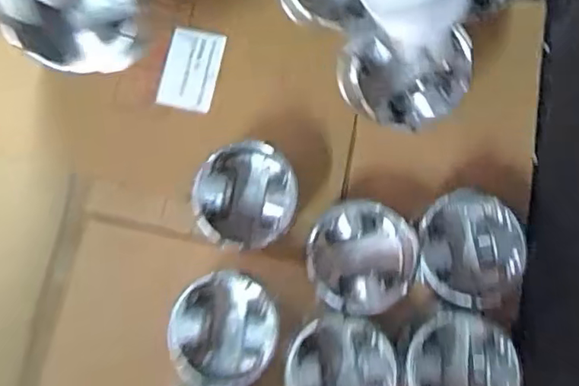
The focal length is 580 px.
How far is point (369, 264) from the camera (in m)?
0.53
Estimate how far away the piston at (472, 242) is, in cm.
56.8
